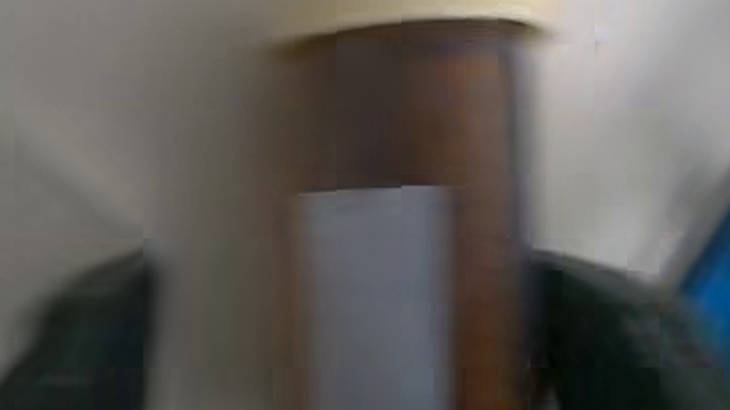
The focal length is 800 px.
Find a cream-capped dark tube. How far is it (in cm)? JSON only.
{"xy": [408, 13], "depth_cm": 8.5}
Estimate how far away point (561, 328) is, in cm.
9.3
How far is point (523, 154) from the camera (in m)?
0.10
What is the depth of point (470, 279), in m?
0.09
